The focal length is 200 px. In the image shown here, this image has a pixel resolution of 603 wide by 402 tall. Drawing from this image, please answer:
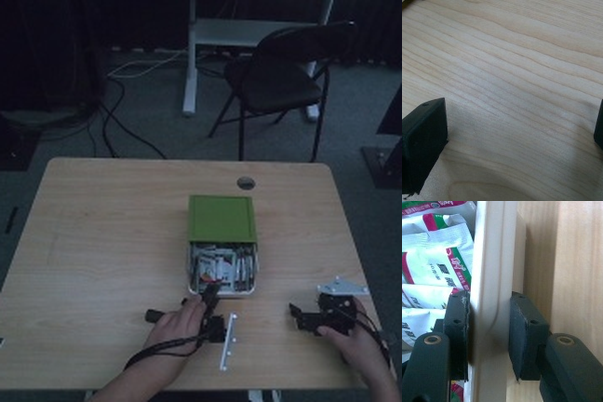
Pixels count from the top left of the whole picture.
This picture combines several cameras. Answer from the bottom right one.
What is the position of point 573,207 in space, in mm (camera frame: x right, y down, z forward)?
(41, -55, 126)

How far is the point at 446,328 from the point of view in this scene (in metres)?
0.074

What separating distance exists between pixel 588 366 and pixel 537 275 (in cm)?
8.8

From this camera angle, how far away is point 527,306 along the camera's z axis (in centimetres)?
8.8

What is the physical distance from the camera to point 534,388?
0.129m

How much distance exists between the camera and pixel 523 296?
9.7 cm

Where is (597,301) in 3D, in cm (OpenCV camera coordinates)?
(4.6, 0.0, 10.9)

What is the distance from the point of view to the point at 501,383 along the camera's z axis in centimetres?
9.2

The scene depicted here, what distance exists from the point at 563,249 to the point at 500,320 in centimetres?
6.6

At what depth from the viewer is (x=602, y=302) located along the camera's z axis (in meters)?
0.107

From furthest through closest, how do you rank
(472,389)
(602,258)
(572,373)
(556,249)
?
(556,249)
(602,258)
(472,389)
(572,373)

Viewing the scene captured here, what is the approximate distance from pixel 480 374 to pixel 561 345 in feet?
0.121

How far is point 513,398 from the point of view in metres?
0.147

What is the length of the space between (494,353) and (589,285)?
0.203 ft

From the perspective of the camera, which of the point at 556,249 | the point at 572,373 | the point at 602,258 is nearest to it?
the point at 572,373

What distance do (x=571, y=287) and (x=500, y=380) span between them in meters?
0.066

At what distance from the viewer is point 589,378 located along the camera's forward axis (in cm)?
5.8

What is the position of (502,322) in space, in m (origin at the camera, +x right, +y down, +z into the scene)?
(-0.001, 0.010, 0.093)

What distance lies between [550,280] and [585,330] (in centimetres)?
3.9

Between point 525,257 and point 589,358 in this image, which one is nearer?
point 589,358

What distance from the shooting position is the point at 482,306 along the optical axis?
8.7cm

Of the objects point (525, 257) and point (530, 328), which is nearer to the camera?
point (530, 328)

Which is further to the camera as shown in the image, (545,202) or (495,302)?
(545,202)
